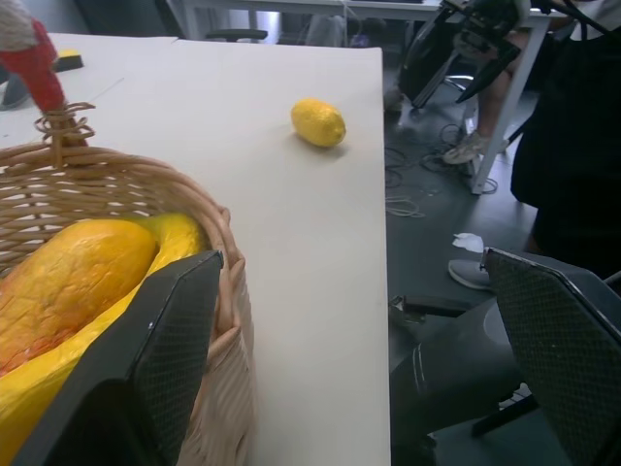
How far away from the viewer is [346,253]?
0.999ft

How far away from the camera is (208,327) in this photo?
89 millimetres

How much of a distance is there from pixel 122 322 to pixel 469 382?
387 millimetres

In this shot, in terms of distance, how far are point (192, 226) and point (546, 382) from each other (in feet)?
0.493

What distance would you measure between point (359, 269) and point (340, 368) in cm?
8.5

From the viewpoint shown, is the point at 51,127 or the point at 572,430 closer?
the point at 572,430

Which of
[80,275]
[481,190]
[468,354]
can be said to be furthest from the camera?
[481,190]

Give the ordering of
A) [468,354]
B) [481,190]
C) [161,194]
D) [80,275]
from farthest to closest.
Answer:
1. [481,190]
2. [468,354]
3. [161,194]
4. [80,275]

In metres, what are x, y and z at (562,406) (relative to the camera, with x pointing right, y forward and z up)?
(0.048, 0.072, -0.033)

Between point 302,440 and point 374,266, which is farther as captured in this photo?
point 374,266

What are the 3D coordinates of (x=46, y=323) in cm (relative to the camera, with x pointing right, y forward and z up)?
(-10.2, 14.5, -3.4)

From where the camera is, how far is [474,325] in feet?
1.282

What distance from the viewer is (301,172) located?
1.277 feet

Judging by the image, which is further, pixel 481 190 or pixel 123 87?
pixel 481 190

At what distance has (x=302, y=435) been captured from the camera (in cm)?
20.0

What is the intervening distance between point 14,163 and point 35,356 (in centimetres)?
11.7

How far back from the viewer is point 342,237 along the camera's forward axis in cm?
31.8

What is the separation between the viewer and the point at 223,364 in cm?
13.0

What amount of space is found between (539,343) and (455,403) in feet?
1.223

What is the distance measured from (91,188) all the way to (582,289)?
0.780 feet

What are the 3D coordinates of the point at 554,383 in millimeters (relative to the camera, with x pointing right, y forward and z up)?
(47, 74, -29)

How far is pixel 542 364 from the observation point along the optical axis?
0.078 m

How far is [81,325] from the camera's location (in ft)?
0.497
